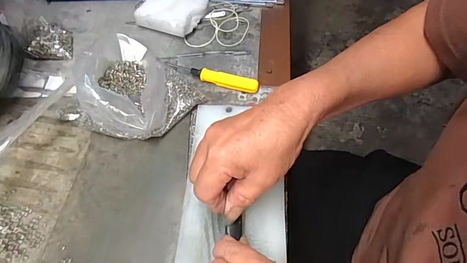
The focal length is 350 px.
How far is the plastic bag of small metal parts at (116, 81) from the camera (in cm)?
38.9
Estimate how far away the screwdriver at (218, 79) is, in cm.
41.1
